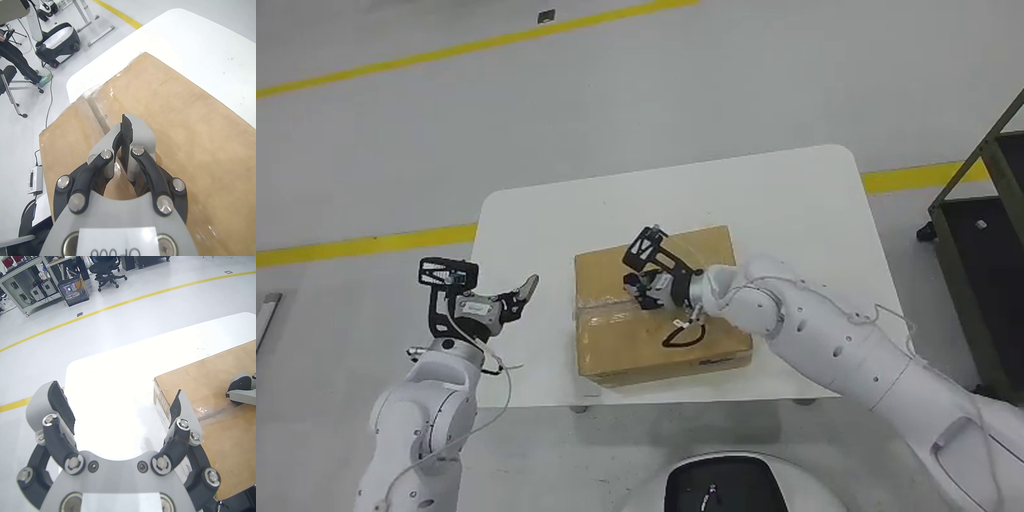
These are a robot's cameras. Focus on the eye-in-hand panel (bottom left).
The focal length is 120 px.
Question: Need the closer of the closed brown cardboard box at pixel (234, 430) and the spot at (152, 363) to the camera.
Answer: the closed brown cardboard box at pixel (234, 430)

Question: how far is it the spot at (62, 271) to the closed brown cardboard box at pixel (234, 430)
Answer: 10.9 ft

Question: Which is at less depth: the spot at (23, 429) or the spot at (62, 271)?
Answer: the spot at (23, 429)

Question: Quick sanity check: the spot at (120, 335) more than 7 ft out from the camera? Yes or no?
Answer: no

